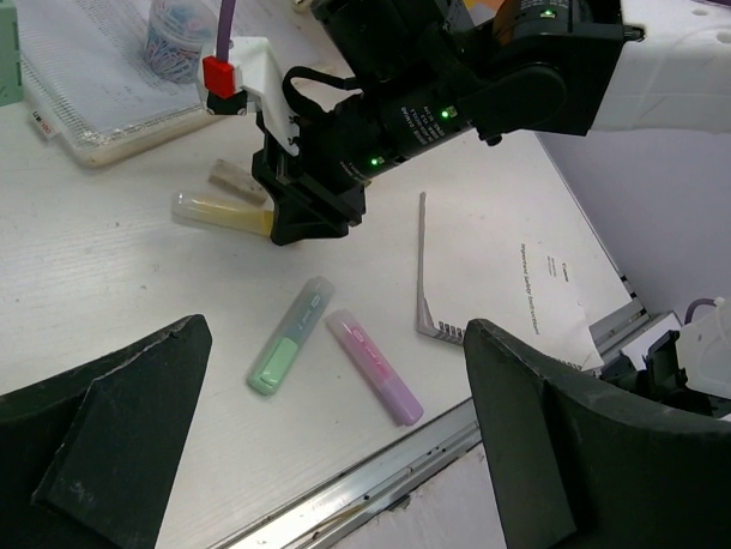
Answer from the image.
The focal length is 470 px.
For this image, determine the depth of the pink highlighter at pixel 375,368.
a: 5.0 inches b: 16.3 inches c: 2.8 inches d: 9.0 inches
b: 16.3 inches
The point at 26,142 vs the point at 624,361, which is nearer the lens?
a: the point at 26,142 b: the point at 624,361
a: the point at 26,142
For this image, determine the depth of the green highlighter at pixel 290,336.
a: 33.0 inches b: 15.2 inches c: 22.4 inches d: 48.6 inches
b: 15.2 inches
